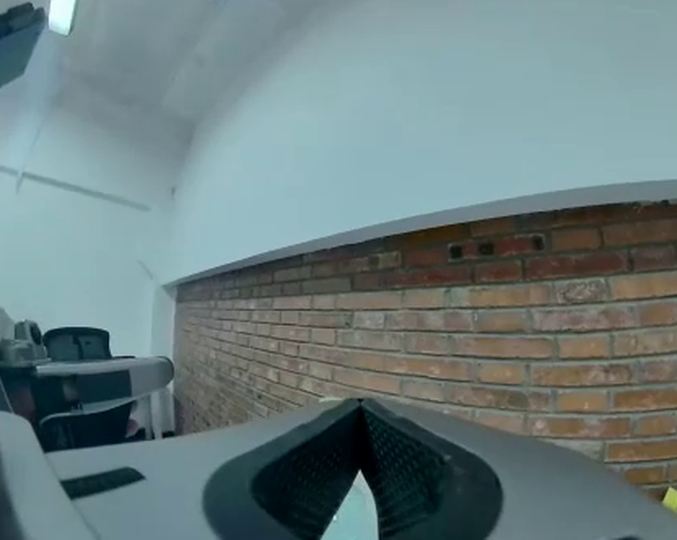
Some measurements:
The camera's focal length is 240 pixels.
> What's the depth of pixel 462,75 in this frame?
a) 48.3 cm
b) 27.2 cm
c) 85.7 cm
a) 48.3 cm
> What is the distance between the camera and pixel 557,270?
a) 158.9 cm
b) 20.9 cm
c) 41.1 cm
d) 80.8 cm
c) 41.1 cm
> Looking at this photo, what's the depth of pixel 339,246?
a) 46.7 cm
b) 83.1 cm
b) 83.1 cm
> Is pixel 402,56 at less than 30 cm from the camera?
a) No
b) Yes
a) No
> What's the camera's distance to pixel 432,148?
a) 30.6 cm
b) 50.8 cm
b) 50.8 cm
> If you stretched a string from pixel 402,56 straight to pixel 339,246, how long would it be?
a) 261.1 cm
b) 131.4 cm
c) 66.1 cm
c) 66.1 cm
